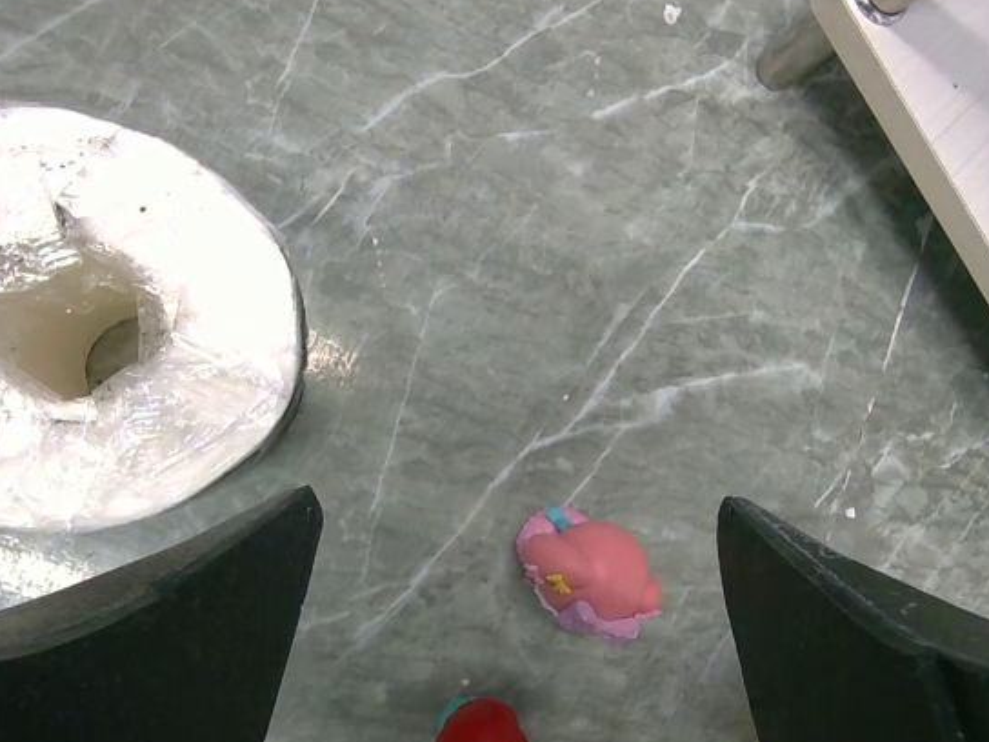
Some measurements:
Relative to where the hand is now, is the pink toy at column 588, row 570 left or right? right
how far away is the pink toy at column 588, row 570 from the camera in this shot 25.3 centimeters
